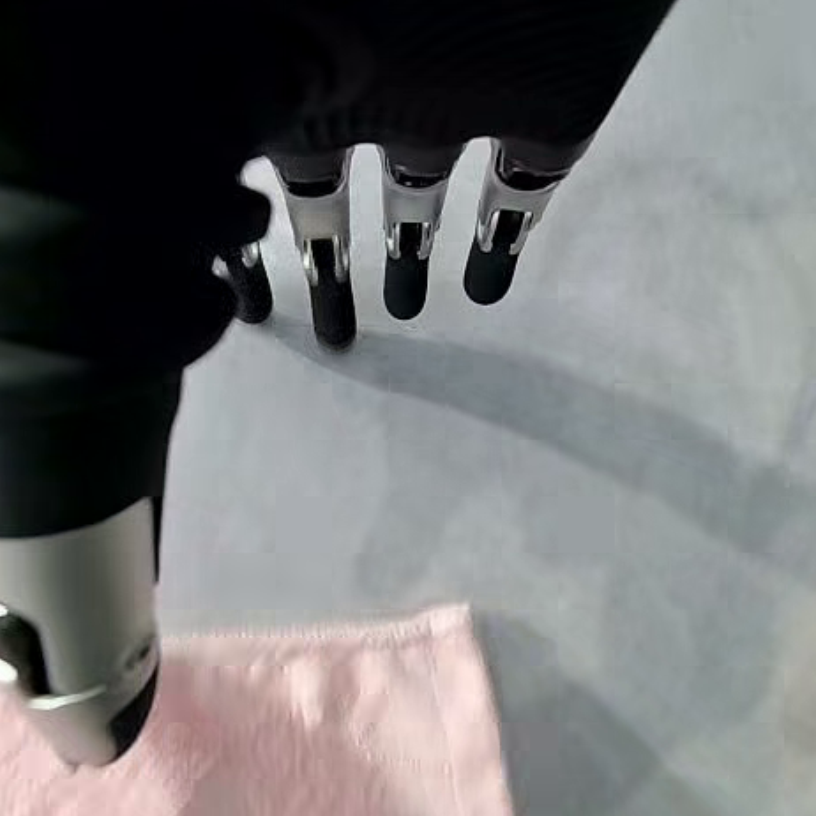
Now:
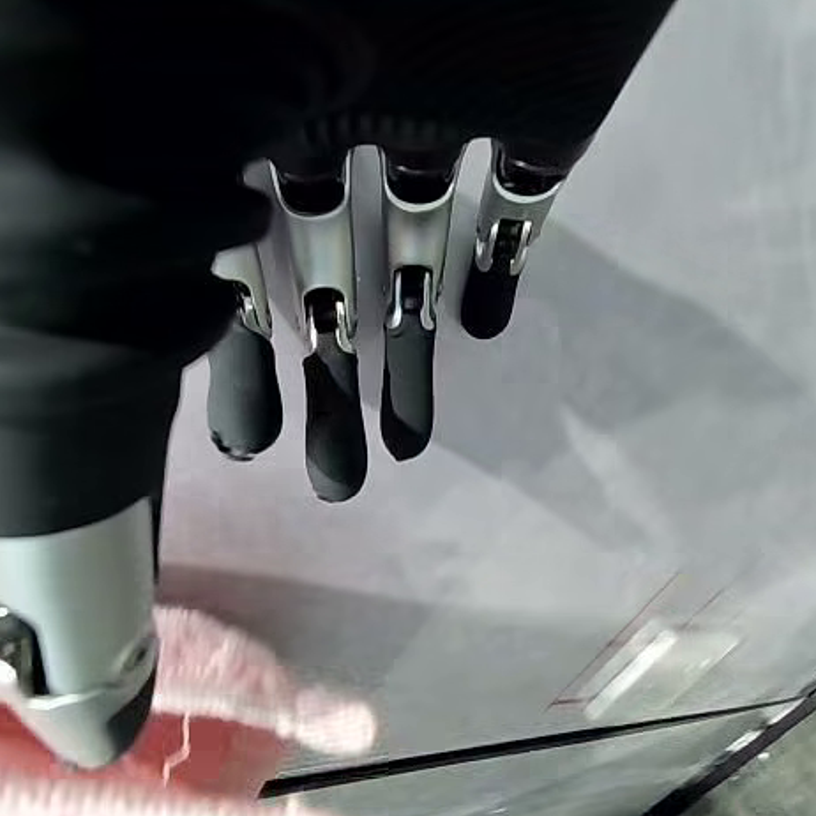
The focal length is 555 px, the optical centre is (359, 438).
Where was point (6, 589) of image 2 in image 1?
on the gripper
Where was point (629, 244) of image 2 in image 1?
[499, 745]
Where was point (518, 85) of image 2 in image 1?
on the gripper
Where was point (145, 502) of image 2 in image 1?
on the gripper
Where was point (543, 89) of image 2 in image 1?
on the gripper
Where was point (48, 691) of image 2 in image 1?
on the gripper
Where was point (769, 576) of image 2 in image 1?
out of view
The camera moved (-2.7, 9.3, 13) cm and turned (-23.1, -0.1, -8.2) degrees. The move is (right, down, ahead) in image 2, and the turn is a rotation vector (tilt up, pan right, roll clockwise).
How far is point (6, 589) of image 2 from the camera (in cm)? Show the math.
Match in image 1: it moves with the camera, so can't triangulate
Depth by eye ≈ 6.7 cm
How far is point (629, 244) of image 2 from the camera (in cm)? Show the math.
Match in image 1: (499, 745)
Lens distortion: small
Without the rotation = (499, 745) rotated by (23.1, 0.1, 8.2) degrees = (458, 510)
Parallax in y = 510 - 244 = 266 px
Pixels from centre = 510 - 438 = 72 px
Depth = (focal length * move down - pixels from centre * move ahead) / parallax = (555 * 9.3 - 72 * 13) / 266 = (5161.5 - 936) / 266 = 4225.5 / 266 = 15.9 cm
